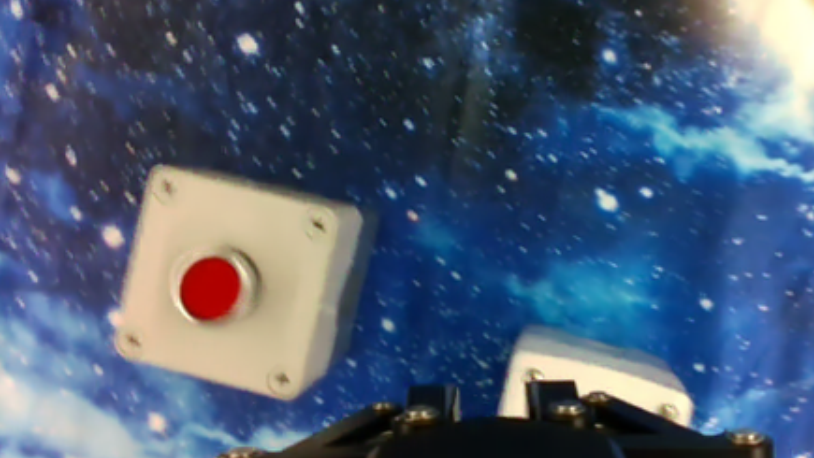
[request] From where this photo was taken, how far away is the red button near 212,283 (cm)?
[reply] 31.5 centimetres
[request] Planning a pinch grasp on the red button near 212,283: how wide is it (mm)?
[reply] 23 millimetres
